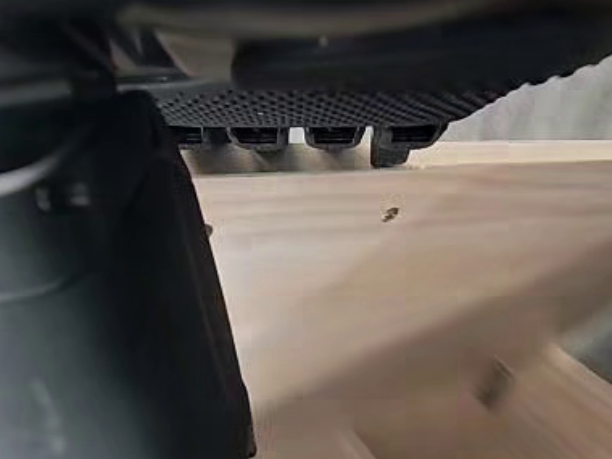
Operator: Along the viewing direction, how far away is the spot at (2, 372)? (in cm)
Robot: It's 5.1 centimeters away.
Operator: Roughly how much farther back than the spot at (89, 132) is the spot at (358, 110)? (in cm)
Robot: The spot at (358, 110) sits 3.4 centimeters further back.
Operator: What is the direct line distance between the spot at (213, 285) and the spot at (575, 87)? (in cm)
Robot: 84.6 centimeters
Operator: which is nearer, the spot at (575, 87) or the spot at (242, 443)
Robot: Should be the spot at (242, 443).
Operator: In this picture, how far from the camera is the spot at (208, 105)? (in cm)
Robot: 7.9 centimeters, roughly.
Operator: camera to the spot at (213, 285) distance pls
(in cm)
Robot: Roughly 7.2 centimeters.
